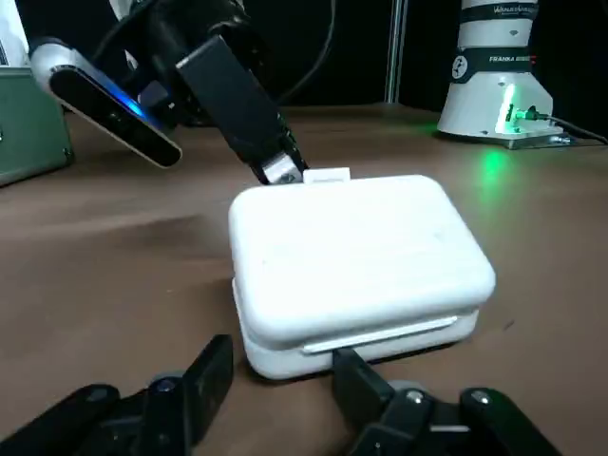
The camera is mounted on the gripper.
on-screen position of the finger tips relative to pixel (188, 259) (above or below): below
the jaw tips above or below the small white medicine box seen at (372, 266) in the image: below
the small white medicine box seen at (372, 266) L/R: right
